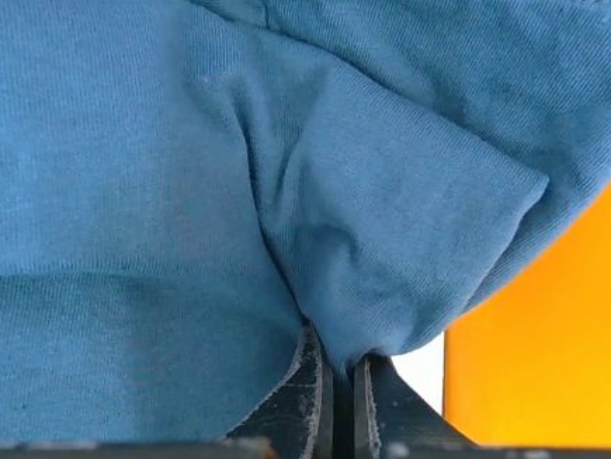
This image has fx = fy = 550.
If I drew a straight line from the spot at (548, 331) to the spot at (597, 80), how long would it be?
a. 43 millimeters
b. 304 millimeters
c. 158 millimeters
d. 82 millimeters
d.
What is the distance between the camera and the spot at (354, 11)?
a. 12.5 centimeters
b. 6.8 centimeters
a.
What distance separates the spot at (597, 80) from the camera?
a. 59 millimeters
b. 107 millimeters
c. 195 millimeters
b.
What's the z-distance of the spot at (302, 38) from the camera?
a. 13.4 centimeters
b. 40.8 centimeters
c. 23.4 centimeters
a.
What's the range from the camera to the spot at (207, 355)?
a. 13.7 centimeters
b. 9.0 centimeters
a.
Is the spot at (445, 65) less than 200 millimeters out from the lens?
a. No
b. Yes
b.
